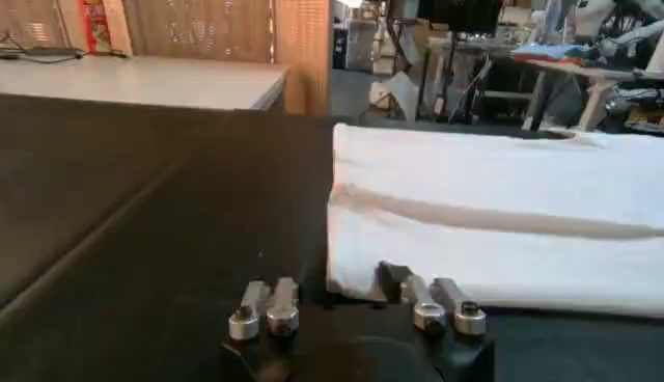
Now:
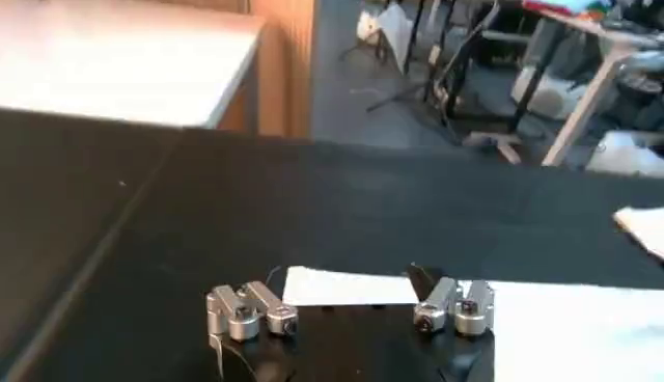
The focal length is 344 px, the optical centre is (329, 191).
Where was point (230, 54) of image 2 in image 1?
[264, 81]
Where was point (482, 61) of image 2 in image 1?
[488, 117]
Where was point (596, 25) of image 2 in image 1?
[575, 66]
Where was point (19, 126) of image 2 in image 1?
[124, 108]
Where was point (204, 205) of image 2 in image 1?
[253, 138]
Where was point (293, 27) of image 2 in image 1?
[311, 68]
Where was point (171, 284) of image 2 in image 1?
[235, 165]
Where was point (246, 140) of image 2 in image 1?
[279, 114]
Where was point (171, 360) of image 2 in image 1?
[239, 188]
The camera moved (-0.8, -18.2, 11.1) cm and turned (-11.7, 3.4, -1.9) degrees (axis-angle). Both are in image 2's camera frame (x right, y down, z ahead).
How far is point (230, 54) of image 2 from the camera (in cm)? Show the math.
In image 1: (264, 81)
Lens distortion: small
Without the rotation = (264, 81) rotated by (11.7, -3.4, 1.9) degrees = (241, -8)
Shift in y = -8 − 54 = -62 px
Pixels from centre = -8 − 191 = -199 px
Depth = (focal length × move down − pixels from centre × move ahead) ÷ shift = (344 × (-18.2) − (-199) × 11.1) ÷ (-62) = (-6260.8 − (-2208.9)) ÷ (-62) = -4051.9 ÷ (-62) = 65.4 cm
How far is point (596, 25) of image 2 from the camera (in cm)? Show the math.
In image 1: (575, 66)
Lens distortion: small
Without the rotation = (575, 66) rotated by (11.7, -3.4, 1.9) degrees = (573, -5)
Shift in y = -5 − 25 = -30 px
Pixels from centre = -5 − 191 = -196 px
Depth = (focal length × move down − pixels from centre × move ahead) ÷ shift = (344 × (-18.2) − (-196) × 11.1) ÷ (-30) = (-6260.8 − (-2175.6)) ÷ (-30) = -4085.2 ÷ (-30) = 136.2 cm
